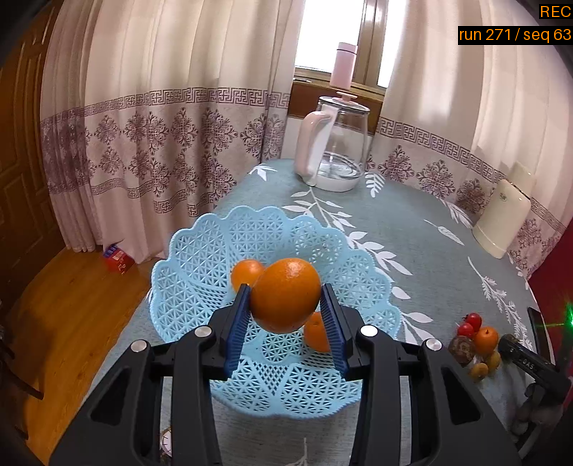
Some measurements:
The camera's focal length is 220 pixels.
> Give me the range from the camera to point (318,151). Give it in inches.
16.1 inches
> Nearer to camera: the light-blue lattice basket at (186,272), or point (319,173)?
the light-blue lattice basket at (186,272)
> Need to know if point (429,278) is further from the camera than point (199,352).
yes
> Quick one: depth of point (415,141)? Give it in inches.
21.1 inches
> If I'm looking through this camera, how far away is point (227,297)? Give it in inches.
8.2 inches
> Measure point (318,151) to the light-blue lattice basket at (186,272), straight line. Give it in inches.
13.2 inches
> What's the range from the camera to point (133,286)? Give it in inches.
37.4 inches
